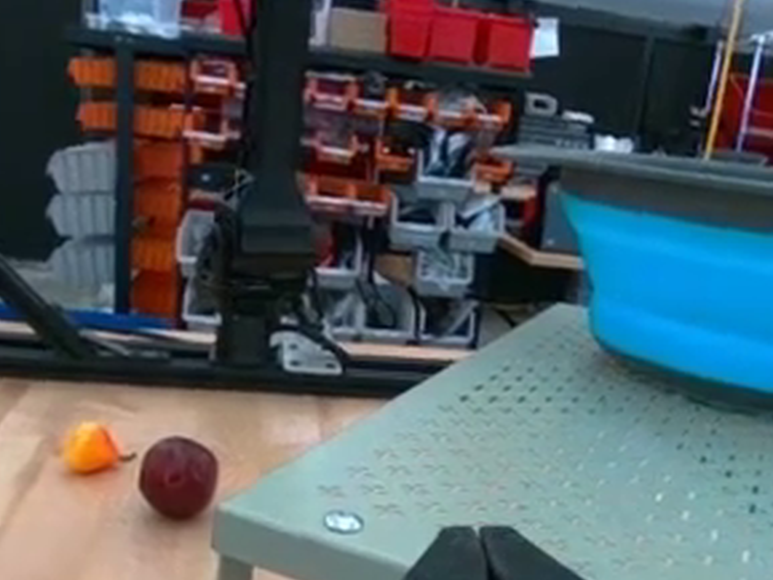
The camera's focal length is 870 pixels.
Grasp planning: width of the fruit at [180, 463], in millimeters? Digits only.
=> 44
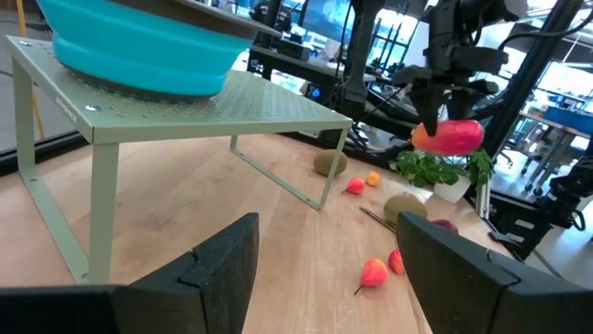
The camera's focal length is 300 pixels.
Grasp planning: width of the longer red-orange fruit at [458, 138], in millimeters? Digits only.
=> 53
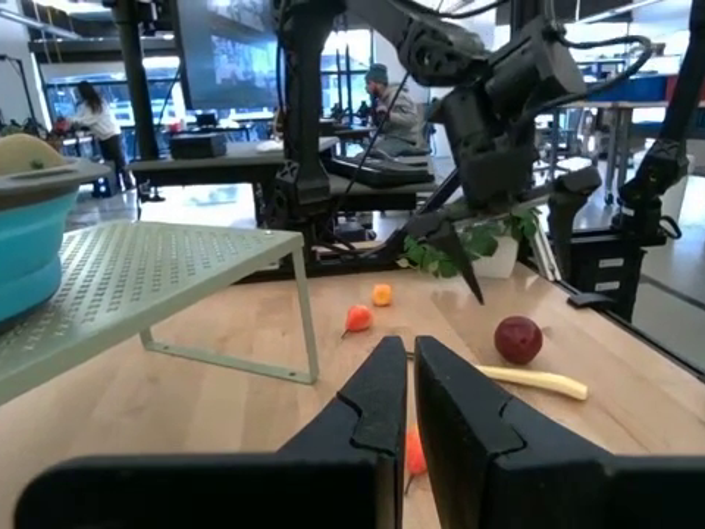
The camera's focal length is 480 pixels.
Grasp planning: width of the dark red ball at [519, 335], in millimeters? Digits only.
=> 46
